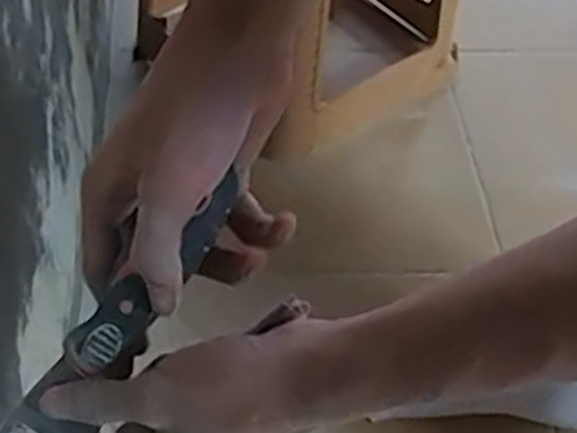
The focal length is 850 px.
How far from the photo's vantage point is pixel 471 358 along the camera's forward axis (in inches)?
11.67

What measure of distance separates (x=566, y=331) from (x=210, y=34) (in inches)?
6.43

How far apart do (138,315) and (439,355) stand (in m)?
0.13

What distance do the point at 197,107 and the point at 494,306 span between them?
0.13m

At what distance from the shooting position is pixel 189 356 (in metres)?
0.34

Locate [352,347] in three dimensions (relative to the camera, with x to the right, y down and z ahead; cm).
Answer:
(2.4, 4.9, 31.7)

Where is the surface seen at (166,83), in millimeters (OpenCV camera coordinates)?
(-47, -50, 322)

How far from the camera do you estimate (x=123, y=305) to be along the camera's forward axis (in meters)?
0.35

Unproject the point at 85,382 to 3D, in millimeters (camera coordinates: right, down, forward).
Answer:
(-87, 71, 354)

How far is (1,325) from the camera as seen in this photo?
526mm

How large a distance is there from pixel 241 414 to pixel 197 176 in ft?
0.31

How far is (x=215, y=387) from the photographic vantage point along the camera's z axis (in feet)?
1.07

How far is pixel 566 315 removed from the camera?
0.28 meters

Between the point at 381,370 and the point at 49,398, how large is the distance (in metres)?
0.15

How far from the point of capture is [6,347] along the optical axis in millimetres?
534

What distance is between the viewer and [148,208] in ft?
1.06

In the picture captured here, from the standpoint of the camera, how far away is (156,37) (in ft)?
3.87

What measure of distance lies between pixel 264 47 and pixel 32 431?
195 millimetres

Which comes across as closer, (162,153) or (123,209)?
(162,153)
